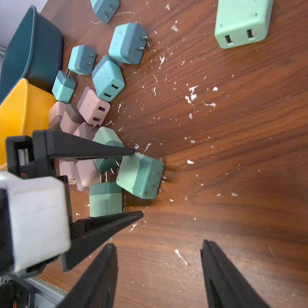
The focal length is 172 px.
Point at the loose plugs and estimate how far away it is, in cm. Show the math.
Location: (107, 77)
Endpoints: (93, 83), (122, 74)
Size in pixels = √((122 - 93)² + (83 - 74)²) = 30 px
Physical size ≈ 4.7 cm
Depth = focal length · physical size / size in pixels = 172 · 4.7 / 30 = 26.9 cm
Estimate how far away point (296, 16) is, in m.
0.143
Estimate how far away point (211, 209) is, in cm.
16.3
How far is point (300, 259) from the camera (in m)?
0.122
